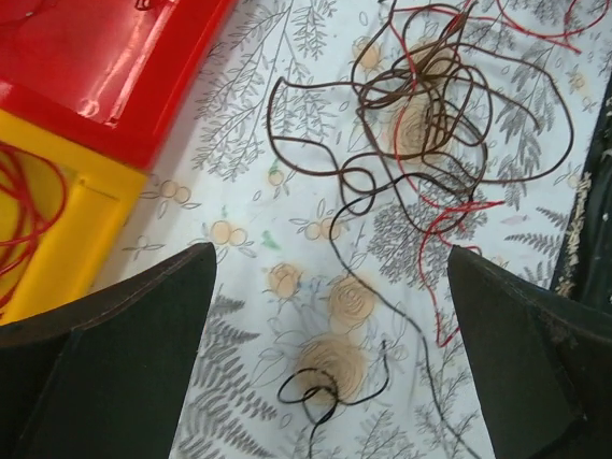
**Question:** Quick one: is the yellow bin at x=103, y=189 leftward of the tool tip? Answer in JSON.
**Answer:** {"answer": true}

**Question:** How far should I advance the hand so its fingertips are level with the yellow bin at x=103, y=189? Answer in centimetres. A rough figure will do. Answer in JSON.
**Answer:** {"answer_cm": 4}

